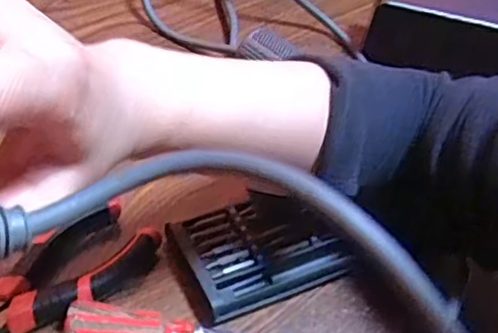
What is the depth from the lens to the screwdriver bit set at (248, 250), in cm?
35.8
